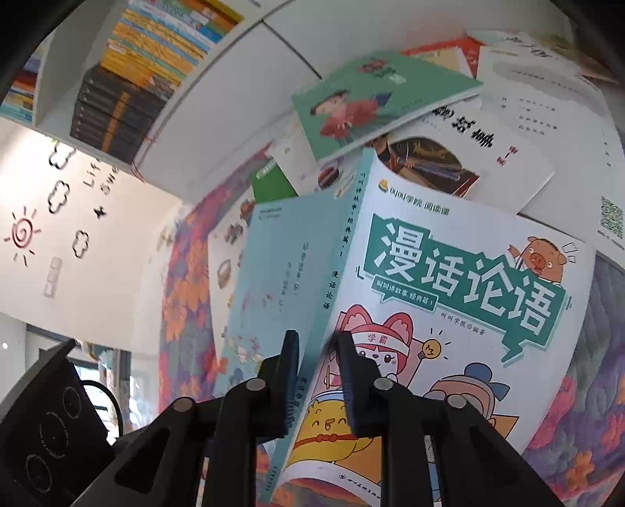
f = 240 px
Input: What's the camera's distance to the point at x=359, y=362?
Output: 9.7 cm
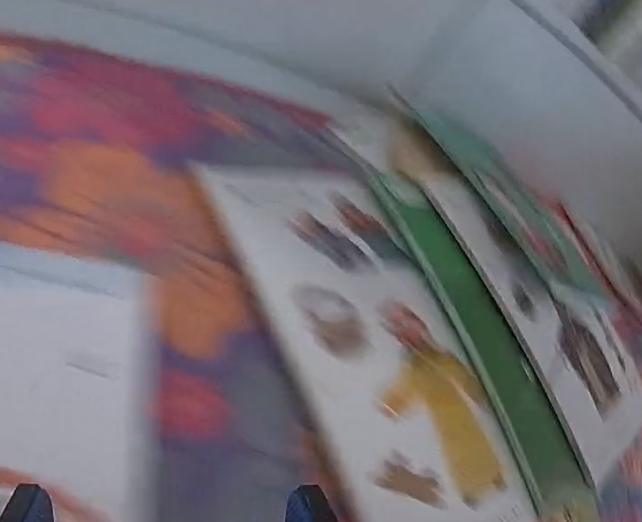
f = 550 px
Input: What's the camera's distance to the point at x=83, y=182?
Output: 22.8 cm
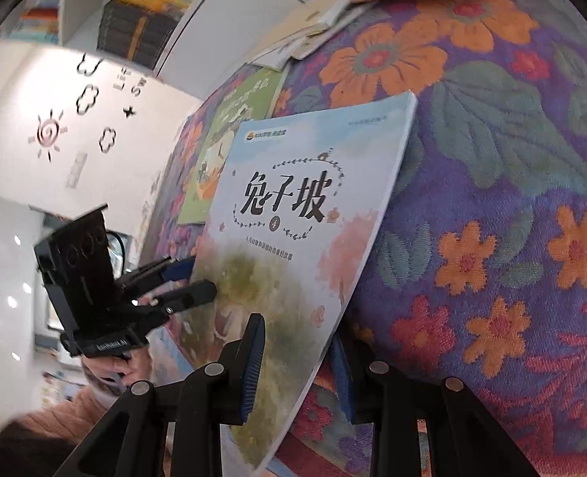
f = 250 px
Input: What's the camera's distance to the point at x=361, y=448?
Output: 7.9 cm
